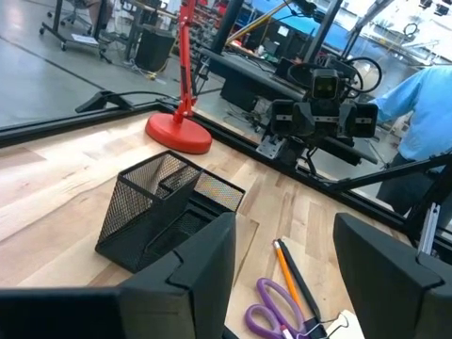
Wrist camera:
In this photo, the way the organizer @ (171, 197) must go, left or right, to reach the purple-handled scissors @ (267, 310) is right.
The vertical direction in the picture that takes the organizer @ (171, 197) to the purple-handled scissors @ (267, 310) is down.
